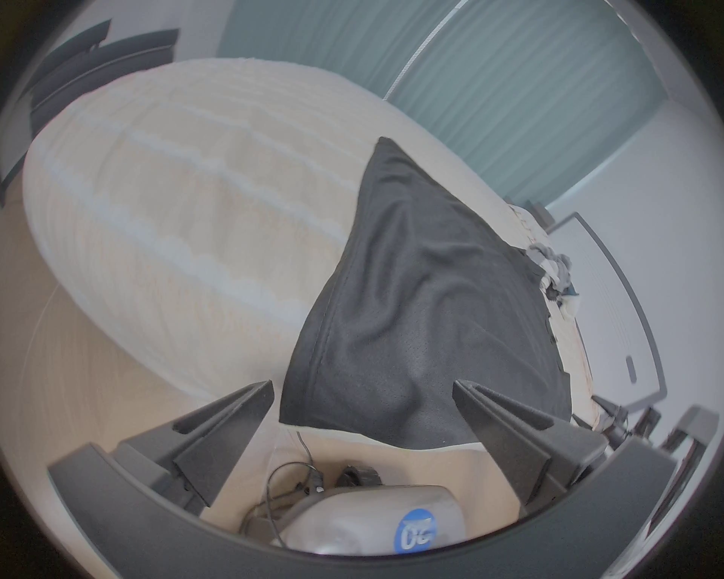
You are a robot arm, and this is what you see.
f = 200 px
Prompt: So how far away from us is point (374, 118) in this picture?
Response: Close to 43.1cm.

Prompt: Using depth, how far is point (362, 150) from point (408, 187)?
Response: I'd say 9.7cm.

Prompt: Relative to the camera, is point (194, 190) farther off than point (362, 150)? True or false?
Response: false

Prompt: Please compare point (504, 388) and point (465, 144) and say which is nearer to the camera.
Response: The closer one is point (504, 388).

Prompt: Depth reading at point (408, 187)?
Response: It's 25.0cm away.

